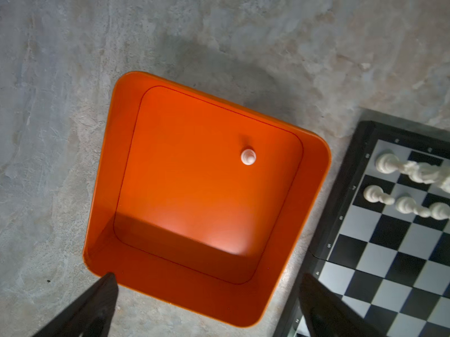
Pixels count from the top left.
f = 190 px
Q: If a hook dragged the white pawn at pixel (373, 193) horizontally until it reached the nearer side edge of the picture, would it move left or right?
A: Right
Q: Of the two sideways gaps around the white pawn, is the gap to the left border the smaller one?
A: No
